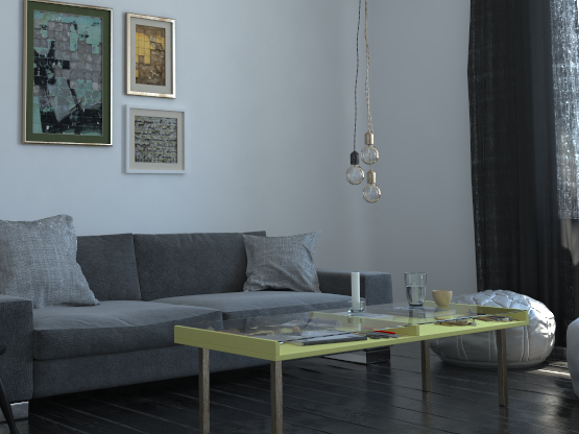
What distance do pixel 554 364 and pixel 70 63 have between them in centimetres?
313

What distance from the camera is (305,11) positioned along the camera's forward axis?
633 centimetres

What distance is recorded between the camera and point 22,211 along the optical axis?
4972 millimetres

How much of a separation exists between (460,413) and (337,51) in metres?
3.35

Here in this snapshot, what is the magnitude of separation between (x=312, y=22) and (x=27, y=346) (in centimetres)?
345

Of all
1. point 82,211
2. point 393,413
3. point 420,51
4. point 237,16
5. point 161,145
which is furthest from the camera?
point 420,51

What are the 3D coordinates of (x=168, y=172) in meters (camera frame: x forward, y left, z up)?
(5.56, 0.74, 0.27)

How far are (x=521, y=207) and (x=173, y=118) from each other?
85.8 inches

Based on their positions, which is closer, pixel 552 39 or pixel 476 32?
pixel 552 39

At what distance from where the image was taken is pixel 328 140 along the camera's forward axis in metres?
6.46

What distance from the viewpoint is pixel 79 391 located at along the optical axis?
171 inches

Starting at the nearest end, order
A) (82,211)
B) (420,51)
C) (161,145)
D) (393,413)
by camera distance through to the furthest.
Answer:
(393,413) < (82,211) < (161,145) < (420,51)

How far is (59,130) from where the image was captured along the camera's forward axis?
201 inches

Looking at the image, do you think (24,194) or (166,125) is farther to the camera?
(166,125)

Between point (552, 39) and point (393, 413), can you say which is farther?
point (552, 39)

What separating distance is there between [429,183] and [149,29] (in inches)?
86.6

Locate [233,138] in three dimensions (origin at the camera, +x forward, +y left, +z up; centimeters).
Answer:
(592, 36, 51)

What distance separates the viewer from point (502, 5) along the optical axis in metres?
5.69

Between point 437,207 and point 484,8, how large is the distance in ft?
4.51

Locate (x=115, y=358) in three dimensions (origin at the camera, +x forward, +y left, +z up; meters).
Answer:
(4.04, 0.76, -0.61)

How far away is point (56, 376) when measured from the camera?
3858 millimetres

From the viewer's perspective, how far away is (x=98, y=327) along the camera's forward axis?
13.0ft

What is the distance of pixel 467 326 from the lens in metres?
3.82
